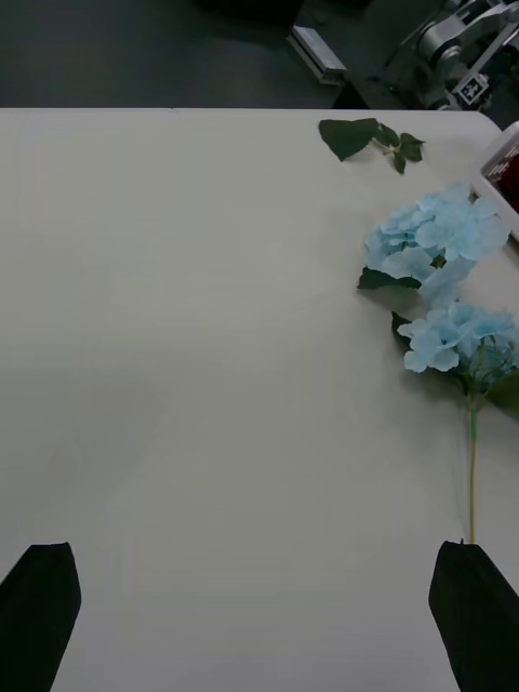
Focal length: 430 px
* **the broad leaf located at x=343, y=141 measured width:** 6.7cm
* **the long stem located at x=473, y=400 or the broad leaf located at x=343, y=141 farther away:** the broad leaf
